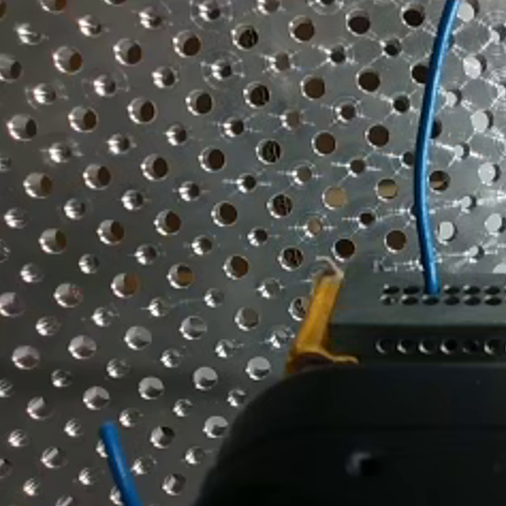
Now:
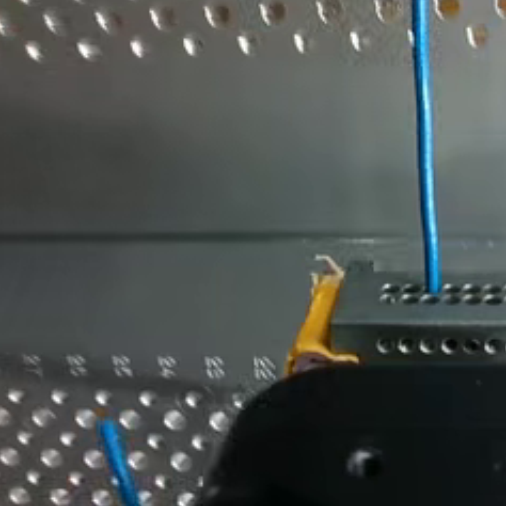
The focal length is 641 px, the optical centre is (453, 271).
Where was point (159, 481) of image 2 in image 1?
out of view
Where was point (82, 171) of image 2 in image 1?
out of view
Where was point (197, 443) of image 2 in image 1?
out of view
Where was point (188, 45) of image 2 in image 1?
out of view
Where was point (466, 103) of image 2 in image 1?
out of view
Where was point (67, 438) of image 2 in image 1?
out of view
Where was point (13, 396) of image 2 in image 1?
out of view
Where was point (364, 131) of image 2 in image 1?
out of view
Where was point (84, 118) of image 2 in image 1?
out of view
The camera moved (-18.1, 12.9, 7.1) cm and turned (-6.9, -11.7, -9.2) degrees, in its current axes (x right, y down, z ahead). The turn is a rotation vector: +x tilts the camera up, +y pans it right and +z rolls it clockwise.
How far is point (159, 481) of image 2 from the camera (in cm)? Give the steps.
Same point in image 1: out of view, so can't triangulate
Depth ≈ 30.8 cm
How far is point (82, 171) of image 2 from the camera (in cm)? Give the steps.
Same point in image 1: out of view, so can't triangulate
Depth ≈ 26.8 cm
